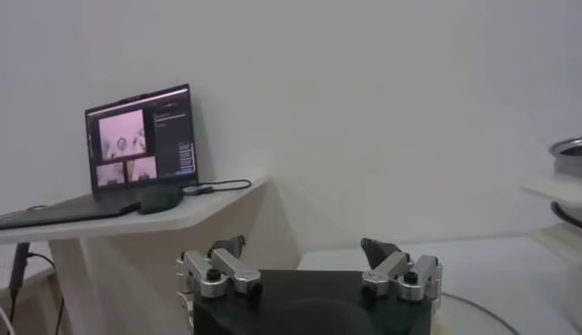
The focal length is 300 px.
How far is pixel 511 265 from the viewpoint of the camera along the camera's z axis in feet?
1.72

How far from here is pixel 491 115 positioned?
612 mm

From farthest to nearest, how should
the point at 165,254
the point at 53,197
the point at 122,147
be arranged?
1. the point at 53,197
2. the point at 165,254
3. the point at 122,147

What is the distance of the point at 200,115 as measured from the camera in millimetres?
777

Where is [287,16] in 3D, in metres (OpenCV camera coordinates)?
(-0.011, -0.348, 0.683)

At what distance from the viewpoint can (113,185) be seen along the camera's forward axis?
0.82m

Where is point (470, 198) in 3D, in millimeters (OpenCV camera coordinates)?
(385, 65, 643)

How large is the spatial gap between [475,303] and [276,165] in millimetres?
482

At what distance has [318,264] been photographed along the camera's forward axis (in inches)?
26.10

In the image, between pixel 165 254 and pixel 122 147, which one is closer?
pixel 122 147

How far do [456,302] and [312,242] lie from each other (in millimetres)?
357

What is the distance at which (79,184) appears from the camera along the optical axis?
911mm

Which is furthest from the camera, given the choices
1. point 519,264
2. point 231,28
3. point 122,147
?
point 122,147

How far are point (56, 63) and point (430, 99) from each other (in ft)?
3.36

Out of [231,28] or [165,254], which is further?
[165,254]

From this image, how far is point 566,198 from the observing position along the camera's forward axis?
27.9 centimetres

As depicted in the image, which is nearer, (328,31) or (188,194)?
(188,194)

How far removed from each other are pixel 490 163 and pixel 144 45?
88.4 cm

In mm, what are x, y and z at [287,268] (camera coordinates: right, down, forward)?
(-12, 258, 779)

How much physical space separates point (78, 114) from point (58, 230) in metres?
0.52

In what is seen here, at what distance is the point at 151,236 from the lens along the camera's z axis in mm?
874

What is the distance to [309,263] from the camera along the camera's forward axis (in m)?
0.68

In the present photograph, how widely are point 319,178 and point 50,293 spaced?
3.330ft
